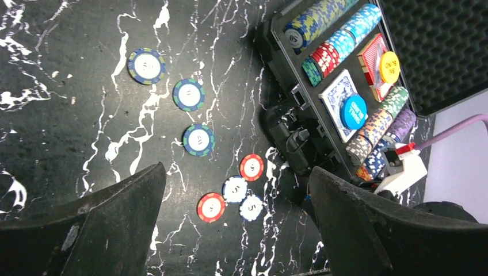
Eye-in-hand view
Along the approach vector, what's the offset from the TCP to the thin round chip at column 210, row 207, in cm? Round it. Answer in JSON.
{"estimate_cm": 6}
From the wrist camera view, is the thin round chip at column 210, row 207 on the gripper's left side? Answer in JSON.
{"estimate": true}
